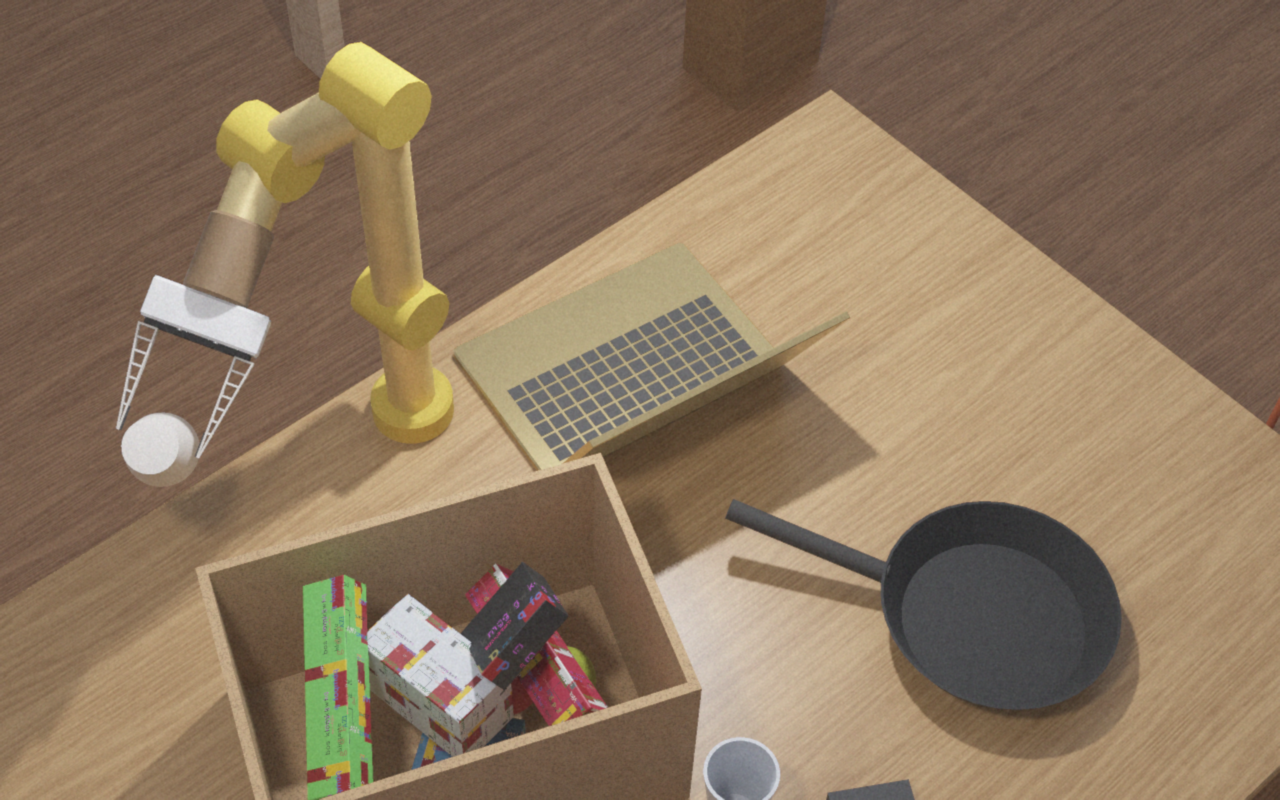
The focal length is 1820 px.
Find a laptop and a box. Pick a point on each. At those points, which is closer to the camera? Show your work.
Laptop: at (621, 358), depth ≈ 202.9 cm
Box: at (434, 679), depth ≈ 160.5 cm
Comparison: 160.5 < 202.9
Closer: box
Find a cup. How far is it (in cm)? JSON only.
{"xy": [160, 449], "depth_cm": 159.9}
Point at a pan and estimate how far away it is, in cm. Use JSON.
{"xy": [984, 599], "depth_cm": 186.3}
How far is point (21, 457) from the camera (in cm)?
286.2
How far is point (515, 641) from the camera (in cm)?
158.3
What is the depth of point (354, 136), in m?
1.624
